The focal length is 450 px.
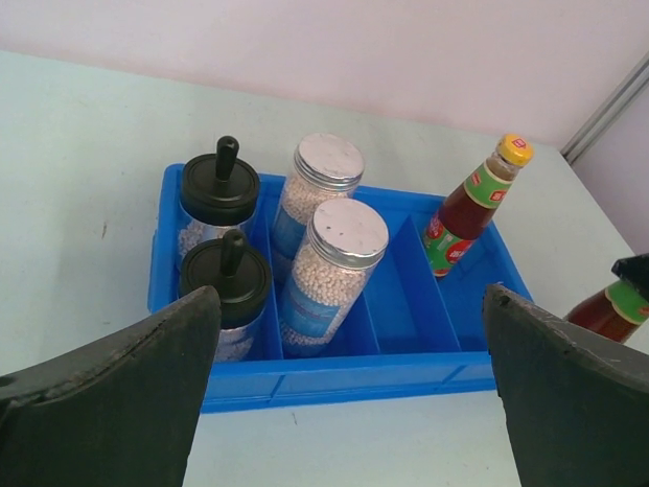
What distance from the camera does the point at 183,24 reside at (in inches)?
22.33

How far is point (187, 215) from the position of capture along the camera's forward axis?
0.37m

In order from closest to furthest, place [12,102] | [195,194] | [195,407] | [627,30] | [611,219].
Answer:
[195,407] < [195,194] < [12,102] < [627,30] < [611,219]

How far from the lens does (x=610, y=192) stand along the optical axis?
82.0 cm

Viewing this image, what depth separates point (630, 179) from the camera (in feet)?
2.57

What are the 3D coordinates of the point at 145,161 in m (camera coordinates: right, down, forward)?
(-0.197, -0.091, 0.510)

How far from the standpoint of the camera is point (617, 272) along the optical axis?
37.8 cm

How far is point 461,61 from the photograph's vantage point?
68.2 centimetres

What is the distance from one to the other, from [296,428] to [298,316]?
3.77 inches

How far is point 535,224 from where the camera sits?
2.213ft

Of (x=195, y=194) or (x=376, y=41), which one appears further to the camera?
(x=376, y=41)

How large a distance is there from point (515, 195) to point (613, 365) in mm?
689

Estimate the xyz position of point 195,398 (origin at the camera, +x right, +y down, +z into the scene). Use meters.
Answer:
(-0.035, 0.043, 0.127)

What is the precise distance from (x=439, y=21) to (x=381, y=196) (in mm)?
325

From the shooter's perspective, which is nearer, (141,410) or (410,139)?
(141,410)

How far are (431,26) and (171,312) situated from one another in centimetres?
63.6

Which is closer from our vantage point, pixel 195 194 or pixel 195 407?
pixel 195 407

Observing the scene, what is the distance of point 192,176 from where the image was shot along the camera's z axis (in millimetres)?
359

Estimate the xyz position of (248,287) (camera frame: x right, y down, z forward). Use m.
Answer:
(-0.051, 0.030, 0.308)

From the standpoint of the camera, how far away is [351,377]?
1.175 ft

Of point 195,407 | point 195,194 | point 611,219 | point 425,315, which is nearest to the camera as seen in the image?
point 195,407

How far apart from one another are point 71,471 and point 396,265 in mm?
459

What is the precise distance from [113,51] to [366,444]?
54.7 cm
